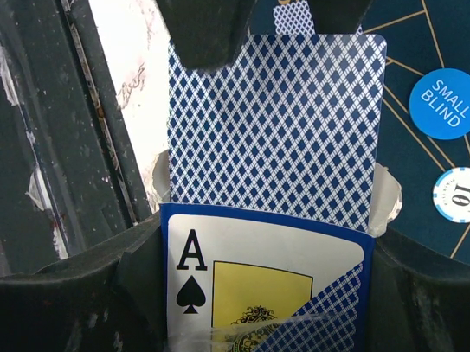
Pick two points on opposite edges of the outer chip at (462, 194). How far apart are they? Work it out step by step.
True size ≈ 4.0 cm
Endpoints: (462, 167), (462, 222)
Size in the image = 222 − 167 = 55 px
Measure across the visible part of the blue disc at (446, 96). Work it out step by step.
True size ≈ 5.0 cm
Endpoints: (446, 68), (446, 139)
Size in the image = 139 − 68 = 71 px
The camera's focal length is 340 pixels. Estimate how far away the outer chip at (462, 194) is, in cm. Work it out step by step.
Distance from the camera = focal length × true size / size in the image = 340 × 4.0 / 55 = 24.7 cm
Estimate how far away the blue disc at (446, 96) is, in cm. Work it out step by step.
Distance from the camera = focal length × true size / size in the image = 340 × 5.0 / 71 = 23.9 cm
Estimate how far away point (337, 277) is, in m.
0.095
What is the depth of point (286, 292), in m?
0.099
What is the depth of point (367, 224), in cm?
9.1
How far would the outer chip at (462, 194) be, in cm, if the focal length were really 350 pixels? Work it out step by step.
Distance from the camera = focal length × true size / size in the image = 350 × 4.0 / 55 = 25.5 cm
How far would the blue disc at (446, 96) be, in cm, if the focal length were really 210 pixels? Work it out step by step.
Distance from the camera = focal length × true size / size in the image = 210 × 5.0 / 71 = 14.8 cm
